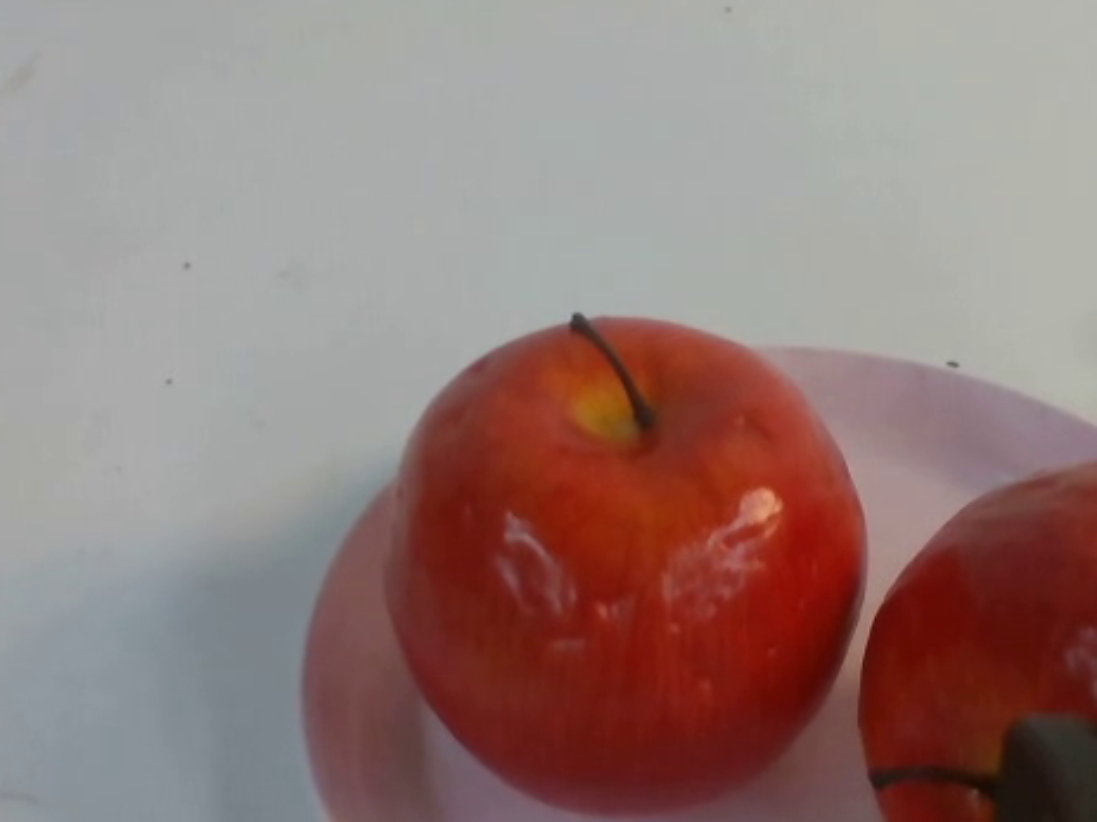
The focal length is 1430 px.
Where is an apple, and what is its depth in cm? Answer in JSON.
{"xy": [626, 548], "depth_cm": 20.7}
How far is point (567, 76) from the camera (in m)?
0.459
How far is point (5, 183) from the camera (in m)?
0.401
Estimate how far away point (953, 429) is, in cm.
31.5
